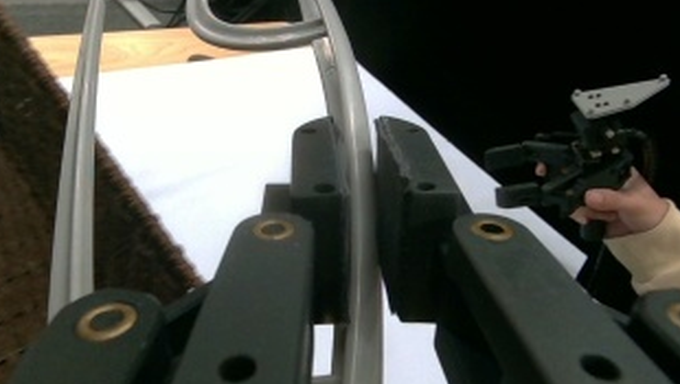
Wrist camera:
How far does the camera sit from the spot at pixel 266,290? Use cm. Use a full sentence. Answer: From where the picture was taken, the spot at pixel 266,290 is about 6.4 centimeters away.
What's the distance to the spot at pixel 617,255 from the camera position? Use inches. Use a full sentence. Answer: Measured from the camera, the spot at pixel 617,255 is 19.9 inches away.
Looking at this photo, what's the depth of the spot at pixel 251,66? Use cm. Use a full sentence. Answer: Measured from the camera, the spot at pixel 251,66 is 63.1 centimeters away.
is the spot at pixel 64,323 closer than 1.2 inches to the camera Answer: no
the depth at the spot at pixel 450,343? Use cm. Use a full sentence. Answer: The distance between the lens and the spot at pixel 450,343 is 8.2 centimeters.
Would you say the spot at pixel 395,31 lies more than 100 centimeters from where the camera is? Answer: yes
